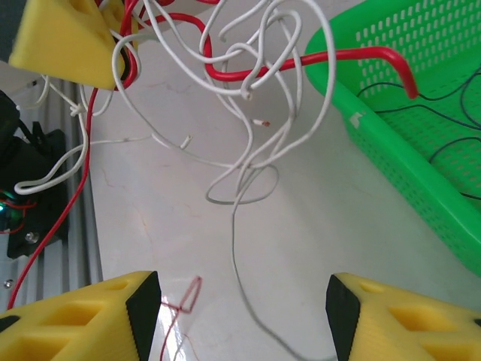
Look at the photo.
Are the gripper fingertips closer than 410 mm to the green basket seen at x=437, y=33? yes
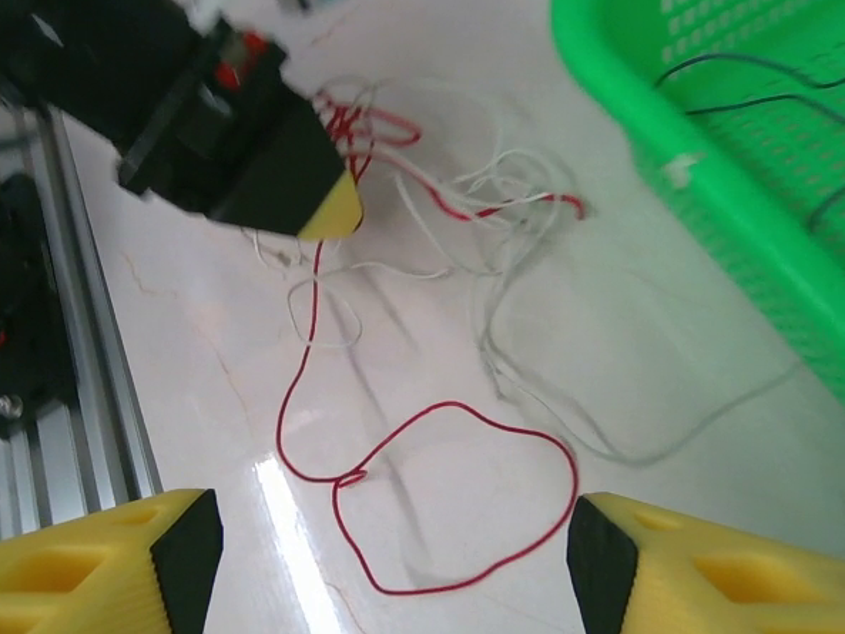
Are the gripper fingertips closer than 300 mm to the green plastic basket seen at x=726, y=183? yes
